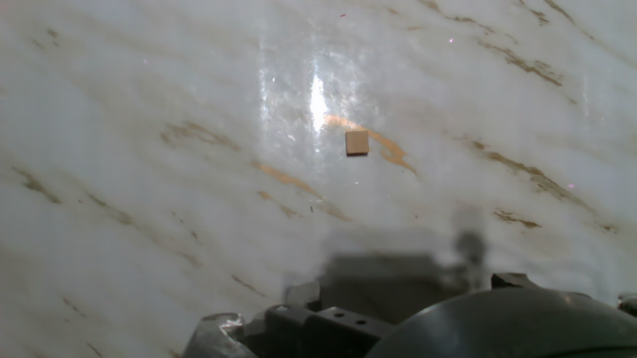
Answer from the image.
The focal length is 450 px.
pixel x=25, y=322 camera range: 42.7 centimetres.
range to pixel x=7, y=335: 42.7 centimetres.
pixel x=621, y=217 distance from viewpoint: 42.8 centimetres.
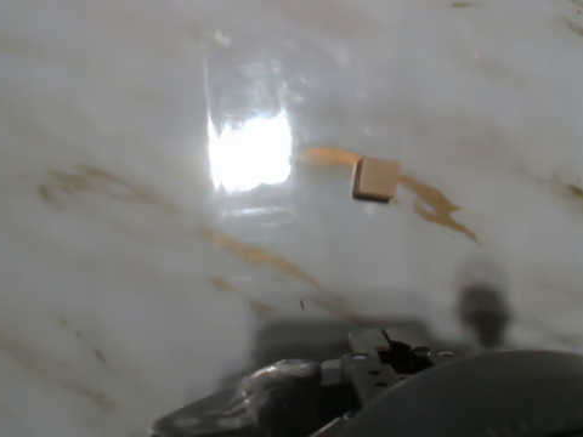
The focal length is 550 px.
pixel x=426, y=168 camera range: 31.0 centimetres.
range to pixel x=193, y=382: 30.3 centimetres.
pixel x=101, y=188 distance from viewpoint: 30.3 centimetres.
